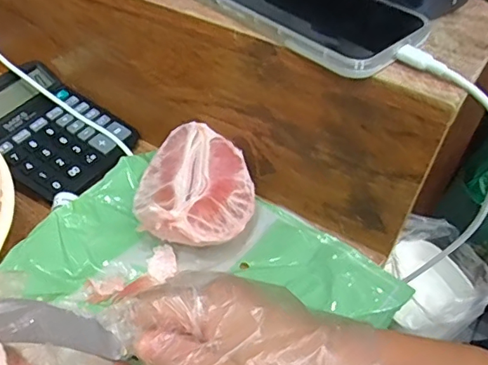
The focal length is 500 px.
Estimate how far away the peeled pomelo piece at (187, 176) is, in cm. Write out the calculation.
Edges: (193, 121), (193, 247)
Actual span ≈ 10.3 cm
Apparent span = 247 - 121 = 126 px
Distance = focal length · actual span / apparent span = 500 · 10.3 / 126 = 40.9 cm
